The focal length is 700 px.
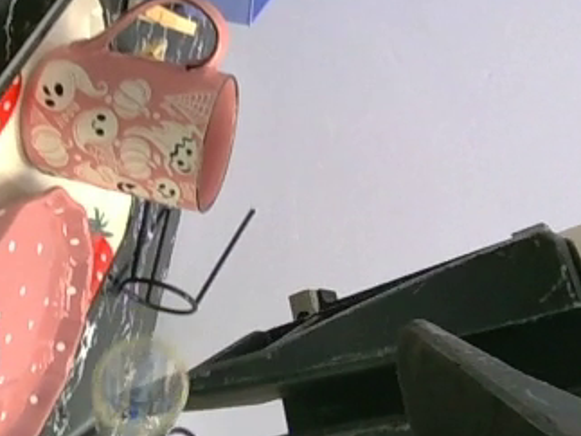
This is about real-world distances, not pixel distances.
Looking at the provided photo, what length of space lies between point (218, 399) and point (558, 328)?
88mm

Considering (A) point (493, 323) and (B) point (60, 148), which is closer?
(A) point (493, 323)

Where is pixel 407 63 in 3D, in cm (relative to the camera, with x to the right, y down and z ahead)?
(14.5, -19.4, 91.6)

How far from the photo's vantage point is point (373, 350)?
0.18 m

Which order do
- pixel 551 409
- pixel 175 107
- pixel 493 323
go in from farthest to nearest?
pixel 175 107, pixel 493 323, pixel 551 409

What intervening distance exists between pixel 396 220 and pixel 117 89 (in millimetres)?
572

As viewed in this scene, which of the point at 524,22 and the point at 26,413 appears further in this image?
the point at 524,22

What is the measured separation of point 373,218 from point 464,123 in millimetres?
164

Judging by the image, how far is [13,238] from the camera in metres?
0.42

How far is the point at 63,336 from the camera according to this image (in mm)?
528

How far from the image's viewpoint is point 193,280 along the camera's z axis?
937mm

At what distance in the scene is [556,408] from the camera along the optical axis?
96 millimetres

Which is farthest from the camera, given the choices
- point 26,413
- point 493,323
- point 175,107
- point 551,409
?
point 26,413

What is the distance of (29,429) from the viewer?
1.605 ft

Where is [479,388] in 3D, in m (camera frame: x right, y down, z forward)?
(0.027, 0.025, 0.105)

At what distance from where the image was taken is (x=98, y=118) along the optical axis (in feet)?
1.32

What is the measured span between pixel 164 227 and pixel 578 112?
52.3 cm

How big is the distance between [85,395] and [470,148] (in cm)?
55.3

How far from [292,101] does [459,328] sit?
76.4 cm

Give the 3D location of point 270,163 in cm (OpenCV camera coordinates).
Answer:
(-2.8, -7.2, 93.0)

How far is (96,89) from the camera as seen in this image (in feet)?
1.33

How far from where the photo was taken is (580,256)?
0.20 metres

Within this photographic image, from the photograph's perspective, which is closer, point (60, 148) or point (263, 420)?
point (60, 148)
